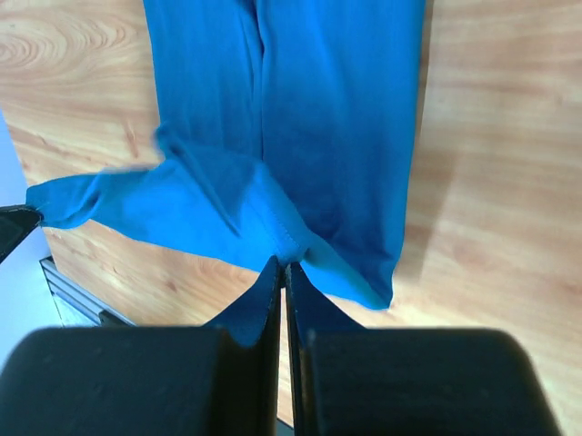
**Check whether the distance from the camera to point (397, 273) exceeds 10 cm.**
yep

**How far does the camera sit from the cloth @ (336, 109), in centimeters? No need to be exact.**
about 21 cm

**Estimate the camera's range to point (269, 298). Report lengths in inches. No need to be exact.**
about 4 in

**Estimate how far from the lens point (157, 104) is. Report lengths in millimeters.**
about 298 mm

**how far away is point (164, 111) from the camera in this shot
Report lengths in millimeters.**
about 294 mm

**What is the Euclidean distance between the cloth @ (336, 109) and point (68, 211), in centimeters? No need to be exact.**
about 18 cm

